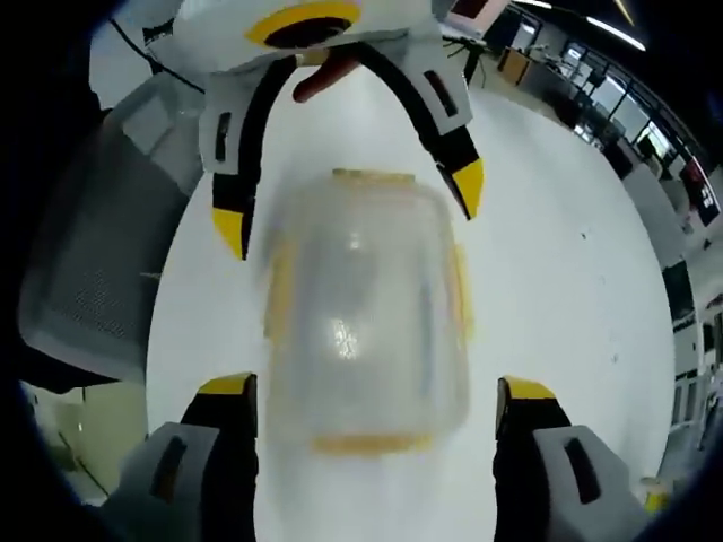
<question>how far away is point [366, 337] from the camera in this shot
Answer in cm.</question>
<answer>19.1</answer>
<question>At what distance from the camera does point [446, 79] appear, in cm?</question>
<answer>7.5</answer>
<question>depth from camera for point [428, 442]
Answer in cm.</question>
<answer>15.6</answer>
